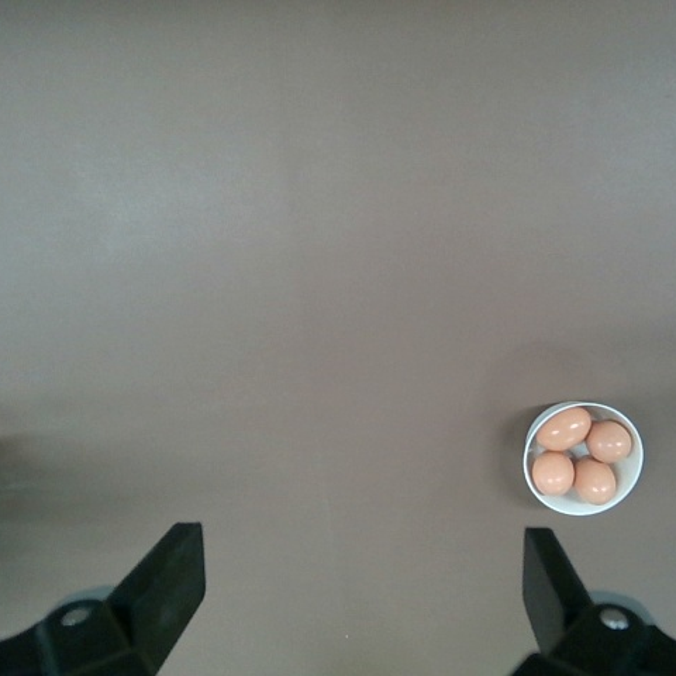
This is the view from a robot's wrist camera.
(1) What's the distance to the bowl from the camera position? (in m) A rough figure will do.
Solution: 0.55
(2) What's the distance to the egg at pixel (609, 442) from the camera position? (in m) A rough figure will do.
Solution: 0.54
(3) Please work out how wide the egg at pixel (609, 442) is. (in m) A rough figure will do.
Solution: 0.04
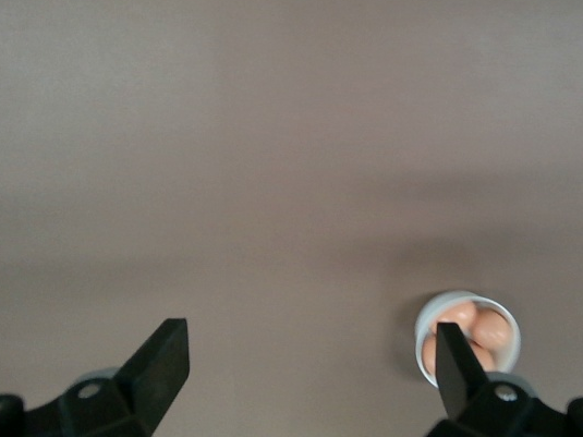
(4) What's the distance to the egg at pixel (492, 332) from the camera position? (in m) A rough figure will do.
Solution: 0.47
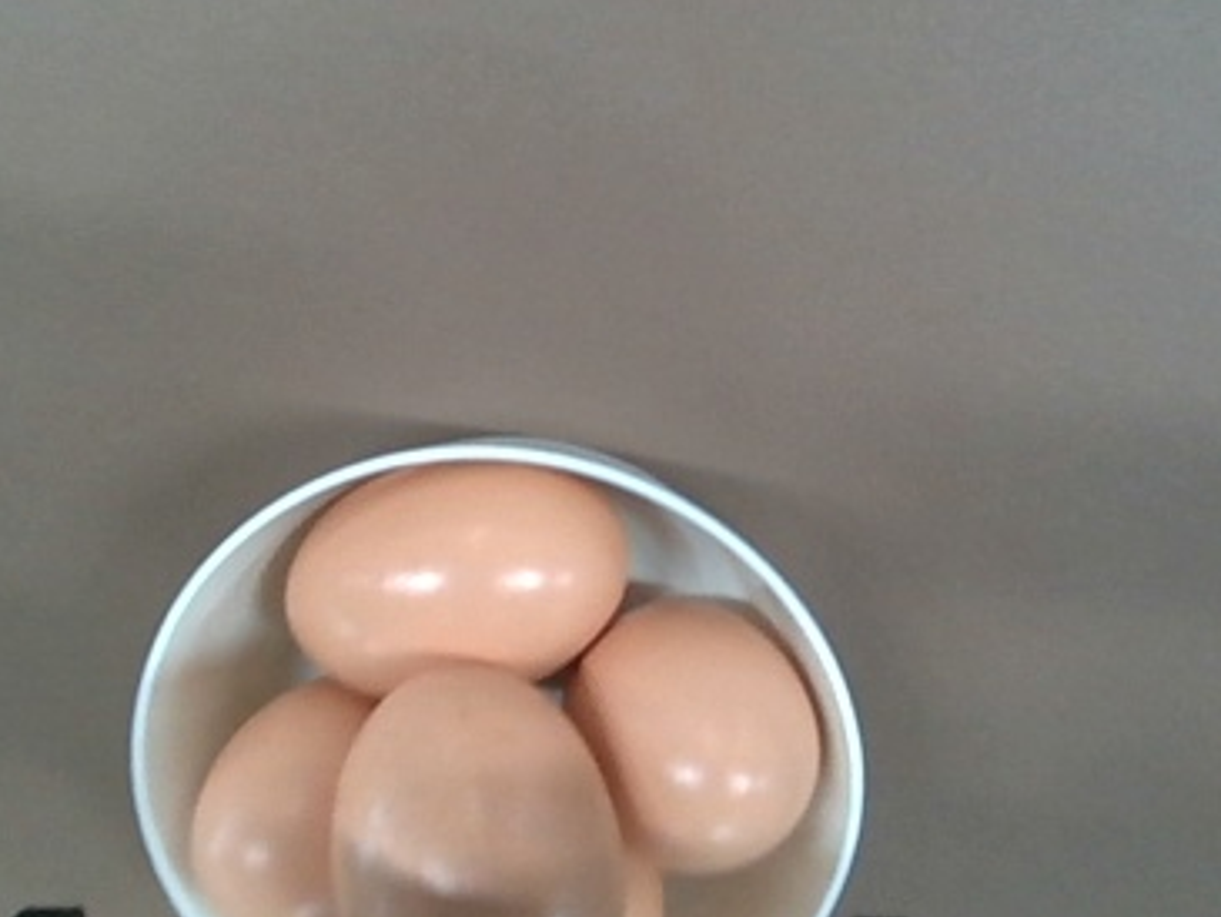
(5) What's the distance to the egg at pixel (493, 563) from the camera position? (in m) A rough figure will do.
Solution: 0.21
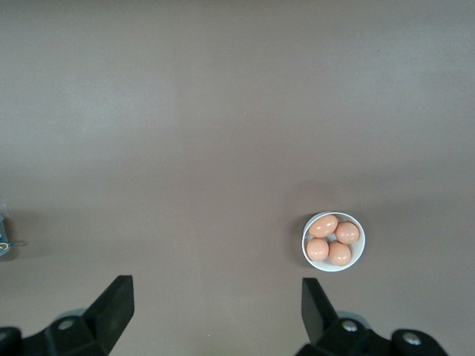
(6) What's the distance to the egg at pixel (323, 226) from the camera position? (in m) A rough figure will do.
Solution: 0.54
